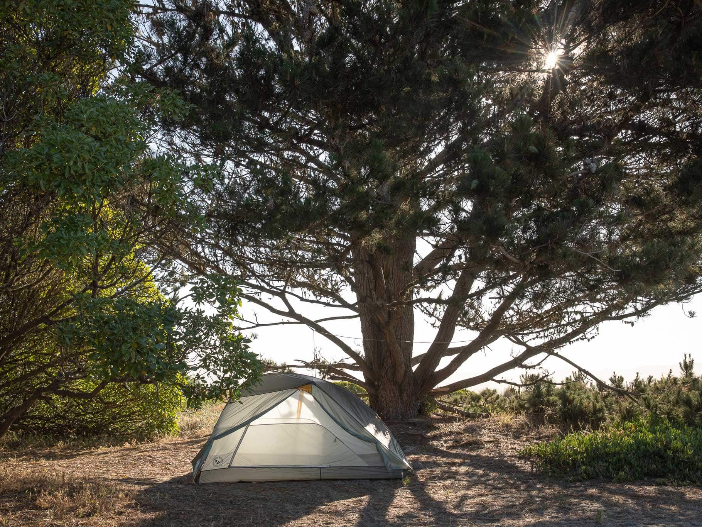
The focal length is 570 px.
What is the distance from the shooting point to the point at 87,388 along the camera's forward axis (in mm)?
9500

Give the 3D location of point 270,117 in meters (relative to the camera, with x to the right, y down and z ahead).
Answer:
(-1.09, -1.99, 7.77)

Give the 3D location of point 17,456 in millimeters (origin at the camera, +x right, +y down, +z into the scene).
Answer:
(-5041, 2919, 8617)

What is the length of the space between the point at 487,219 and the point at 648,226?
317 centimetres

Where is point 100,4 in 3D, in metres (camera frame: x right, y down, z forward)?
(-2.37, -2.44, 5.37)

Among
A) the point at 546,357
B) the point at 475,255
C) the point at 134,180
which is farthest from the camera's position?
the point at 546,357

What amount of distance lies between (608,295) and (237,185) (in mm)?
5309

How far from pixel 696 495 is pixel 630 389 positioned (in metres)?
5.08

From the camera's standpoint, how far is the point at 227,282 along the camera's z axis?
5242 millimetres

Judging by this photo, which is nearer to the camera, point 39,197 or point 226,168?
point 39,197

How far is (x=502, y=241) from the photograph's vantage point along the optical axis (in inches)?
241

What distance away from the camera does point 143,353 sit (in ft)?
14.9

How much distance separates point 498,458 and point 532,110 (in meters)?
5.06

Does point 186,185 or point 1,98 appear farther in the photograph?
point 186,185

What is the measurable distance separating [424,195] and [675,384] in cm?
757

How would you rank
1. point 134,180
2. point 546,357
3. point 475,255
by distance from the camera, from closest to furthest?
point 134,180, point 475,255, point 546,357

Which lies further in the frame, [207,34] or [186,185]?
[207,34]

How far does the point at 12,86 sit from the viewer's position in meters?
5.40

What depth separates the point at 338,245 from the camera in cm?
755

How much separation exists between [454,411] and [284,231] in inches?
262

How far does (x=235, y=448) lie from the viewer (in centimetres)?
763

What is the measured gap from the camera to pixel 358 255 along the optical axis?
9.48 m

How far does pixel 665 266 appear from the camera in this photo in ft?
19.9
